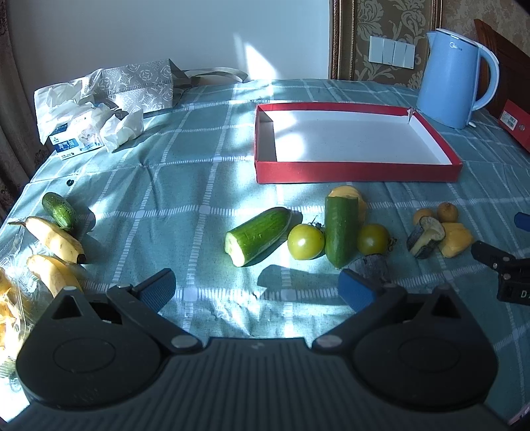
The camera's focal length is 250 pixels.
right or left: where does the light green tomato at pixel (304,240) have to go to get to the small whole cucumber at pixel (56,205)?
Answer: Left
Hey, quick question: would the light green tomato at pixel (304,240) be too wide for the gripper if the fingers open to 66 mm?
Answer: No
